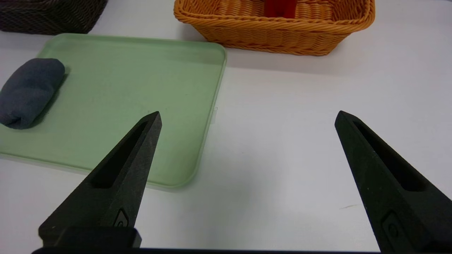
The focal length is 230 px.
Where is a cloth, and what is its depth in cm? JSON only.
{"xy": [30, 89], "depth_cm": 36.8}
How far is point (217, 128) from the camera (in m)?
0.350
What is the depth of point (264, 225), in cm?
28.0
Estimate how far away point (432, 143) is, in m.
0.307
